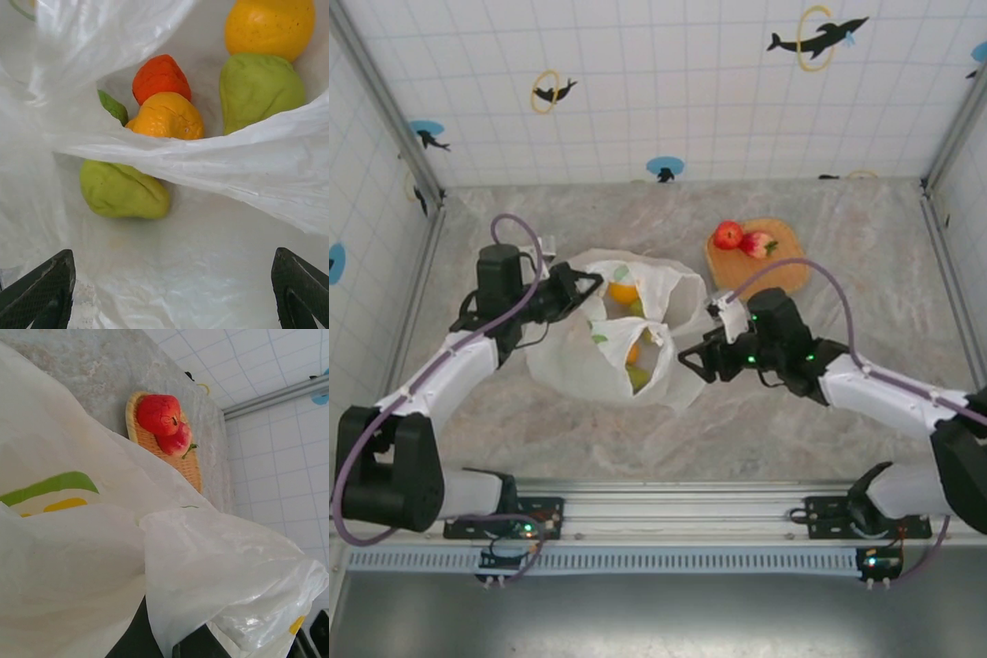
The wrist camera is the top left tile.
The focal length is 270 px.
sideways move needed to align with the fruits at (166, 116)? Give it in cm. 0.6 left
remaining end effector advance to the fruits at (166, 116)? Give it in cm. 15.0
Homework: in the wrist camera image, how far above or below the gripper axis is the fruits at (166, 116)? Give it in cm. 1.0 up
